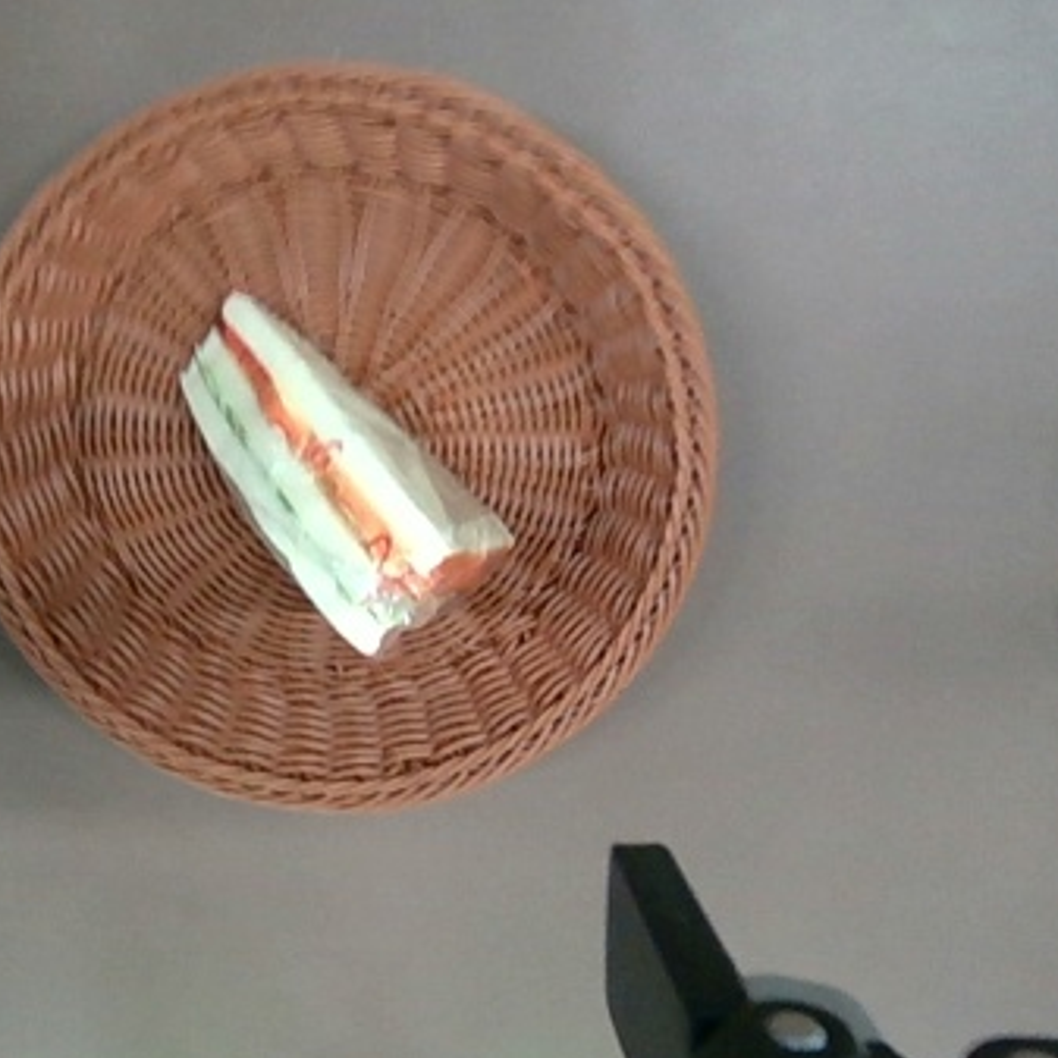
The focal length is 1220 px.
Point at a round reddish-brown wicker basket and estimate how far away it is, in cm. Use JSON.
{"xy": [73, 610], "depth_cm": 49.9}
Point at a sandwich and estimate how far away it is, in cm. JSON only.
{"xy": [340, 475], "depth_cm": 42.3}
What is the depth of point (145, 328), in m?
0.49
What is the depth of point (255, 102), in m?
0.43
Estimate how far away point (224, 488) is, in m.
0.51
